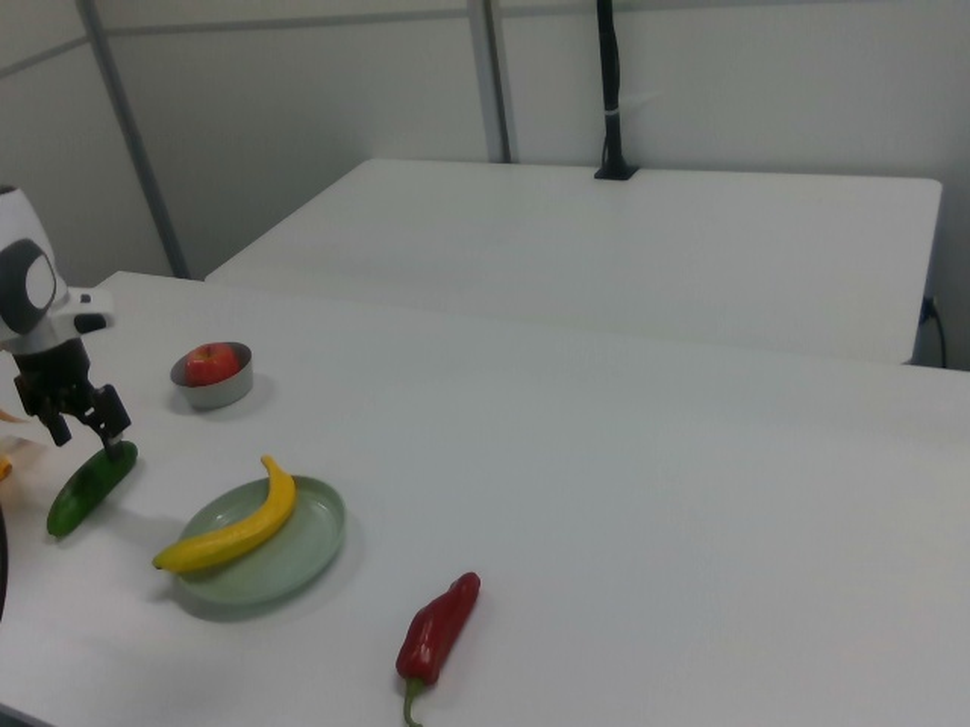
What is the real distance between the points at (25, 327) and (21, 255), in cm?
7.4
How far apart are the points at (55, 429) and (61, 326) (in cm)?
19.0
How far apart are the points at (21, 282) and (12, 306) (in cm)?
2.6
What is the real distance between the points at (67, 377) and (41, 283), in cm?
15.7
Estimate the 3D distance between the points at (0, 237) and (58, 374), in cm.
19.1
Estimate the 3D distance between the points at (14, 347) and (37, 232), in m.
0.136
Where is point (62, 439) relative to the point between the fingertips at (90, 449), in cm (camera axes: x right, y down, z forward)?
-4.0, -1.0, 1.2
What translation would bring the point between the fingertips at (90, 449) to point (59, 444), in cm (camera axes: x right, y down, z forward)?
-4.3, -0.5, 0.9
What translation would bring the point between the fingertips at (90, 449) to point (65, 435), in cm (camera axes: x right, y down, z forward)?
-3.8, -1.6, 1.6
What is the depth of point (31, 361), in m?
1.047
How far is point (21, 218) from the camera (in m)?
0.974
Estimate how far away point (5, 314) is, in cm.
91.0
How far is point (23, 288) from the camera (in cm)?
92.0
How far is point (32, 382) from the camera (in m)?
1.066
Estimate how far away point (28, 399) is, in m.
1.139
